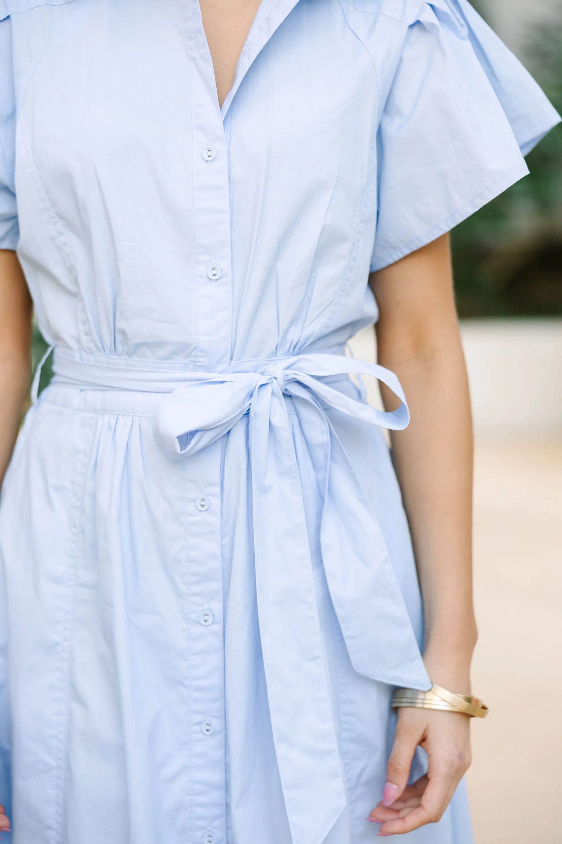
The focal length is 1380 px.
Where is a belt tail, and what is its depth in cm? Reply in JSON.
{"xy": [366, 581], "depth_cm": 94.5}
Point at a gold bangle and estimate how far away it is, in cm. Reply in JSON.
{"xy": [439, 701], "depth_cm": 96.0}
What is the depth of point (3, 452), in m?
1.005
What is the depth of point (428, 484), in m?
1.016
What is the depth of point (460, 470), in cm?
101.3
